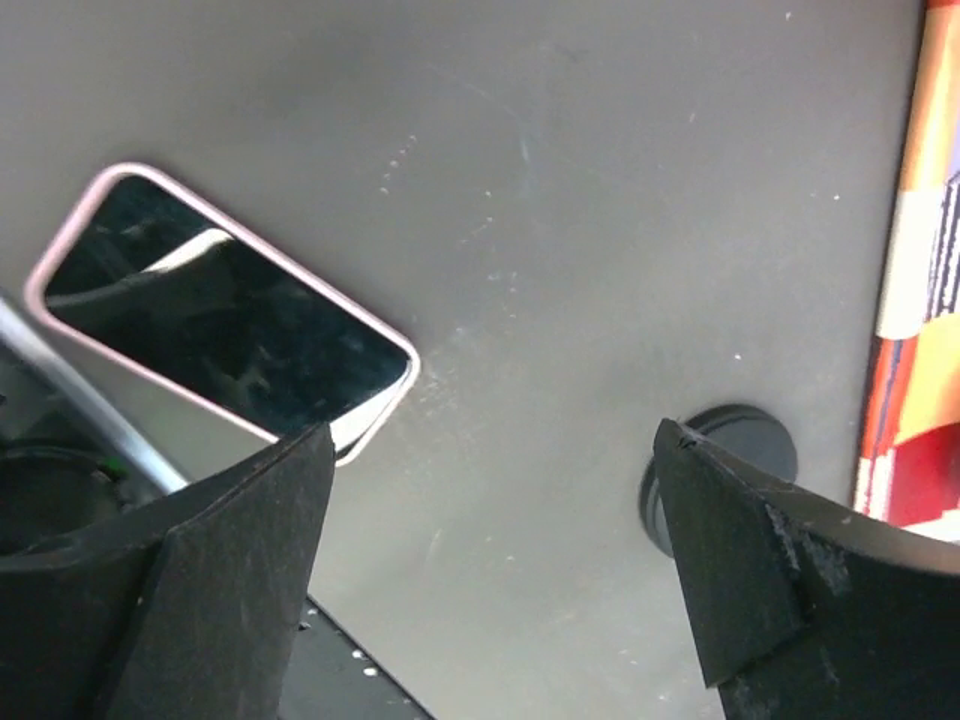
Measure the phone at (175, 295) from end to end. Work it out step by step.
Actual span: about 15.3 cm
Edge pixels: (64, 223), (377, 428)
Apparent span = sqrt((377 - 64)^2 + (428 - 223)^2) = 374 px
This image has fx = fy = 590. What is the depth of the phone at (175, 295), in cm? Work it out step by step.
Distance from the camera = focal length * actual span / apparent span = 590 * 15.3 / 374 = 24.1 cm
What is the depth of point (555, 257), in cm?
29.9
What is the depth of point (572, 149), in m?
0.28
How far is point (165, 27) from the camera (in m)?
0.22
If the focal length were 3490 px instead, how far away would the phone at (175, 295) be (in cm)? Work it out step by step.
Distance from the camera = focal length * actual span / apparent span = 3490 * 15.3 / 374 = 142.8 cm
